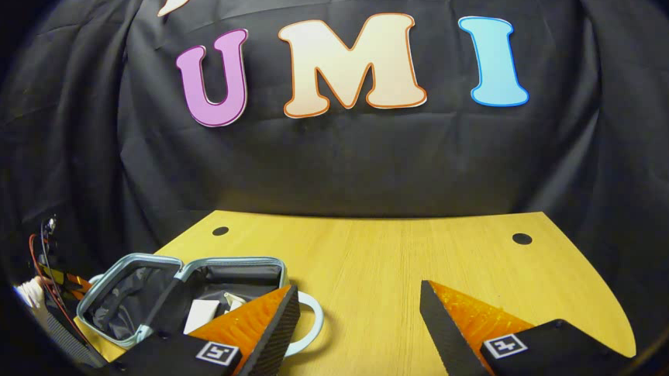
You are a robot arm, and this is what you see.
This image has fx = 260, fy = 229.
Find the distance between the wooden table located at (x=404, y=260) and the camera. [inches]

20.2 in.

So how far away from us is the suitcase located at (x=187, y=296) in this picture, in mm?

I'd say 386 mm.

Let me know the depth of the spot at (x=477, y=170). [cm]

I'd estimate 58.3 cm.

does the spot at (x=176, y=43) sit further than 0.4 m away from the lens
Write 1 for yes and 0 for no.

1

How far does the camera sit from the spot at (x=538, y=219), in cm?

That's 54.3 cm.

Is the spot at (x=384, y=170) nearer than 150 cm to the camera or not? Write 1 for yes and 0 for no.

1

